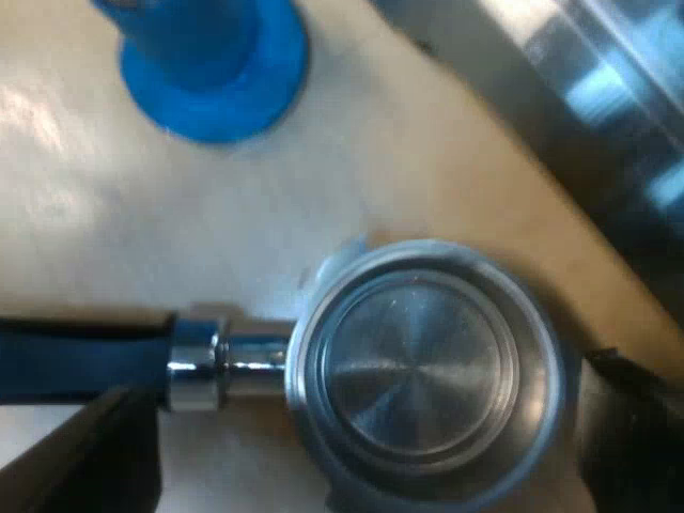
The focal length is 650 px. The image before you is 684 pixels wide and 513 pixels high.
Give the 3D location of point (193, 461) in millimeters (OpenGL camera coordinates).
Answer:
(-44, -54, -183)

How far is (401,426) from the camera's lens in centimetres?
16.3

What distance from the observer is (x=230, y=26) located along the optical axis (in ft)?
0.513

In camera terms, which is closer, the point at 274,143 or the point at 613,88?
the point at 613,88

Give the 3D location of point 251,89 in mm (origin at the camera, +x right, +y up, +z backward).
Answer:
(-26, 47, -172)

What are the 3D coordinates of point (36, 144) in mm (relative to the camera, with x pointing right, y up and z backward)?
(-89, 35, -187)

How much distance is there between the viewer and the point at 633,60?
0.420 feet

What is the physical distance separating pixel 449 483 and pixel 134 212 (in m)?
0.112

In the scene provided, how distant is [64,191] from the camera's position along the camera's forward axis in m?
0.186

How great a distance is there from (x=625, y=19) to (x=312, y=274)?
9.8 centimetres

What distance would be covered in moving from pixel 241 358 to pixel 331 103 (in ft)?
0.247

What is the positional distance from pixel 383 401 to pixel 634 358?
0.234 feet

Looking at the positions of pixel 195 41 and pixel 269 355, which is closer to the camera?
pixel 195 41

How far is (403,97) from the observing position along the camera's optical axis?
0.603 ft

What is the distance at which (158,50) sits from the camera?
145 mm

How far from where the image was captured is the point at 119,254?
0.608 feet

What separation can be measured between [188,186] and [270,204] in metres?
0.024

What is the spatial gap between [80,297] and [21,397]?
3.2 cm

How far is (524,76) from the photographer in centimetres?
13.4

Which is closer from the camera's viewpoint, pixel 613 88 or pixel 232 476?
pixel 613 88

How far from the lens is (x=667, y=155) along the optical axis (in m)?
0.128
